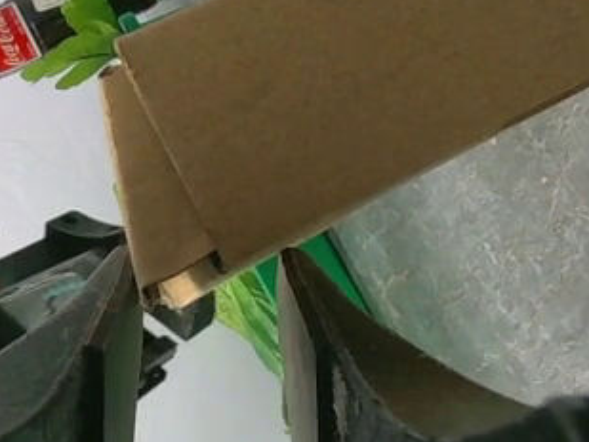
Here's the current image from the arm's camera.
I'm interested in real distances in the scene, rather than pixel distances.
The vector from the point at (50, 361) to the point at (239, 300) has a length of 20.5 inches.
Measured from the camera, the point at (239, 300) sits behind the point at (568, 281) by 12.6 inches.
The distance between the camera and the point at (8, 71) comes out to 25.4 inches.
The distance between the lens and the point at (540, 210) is 11.0 inches.
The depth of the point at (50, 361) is 3.6 inches.
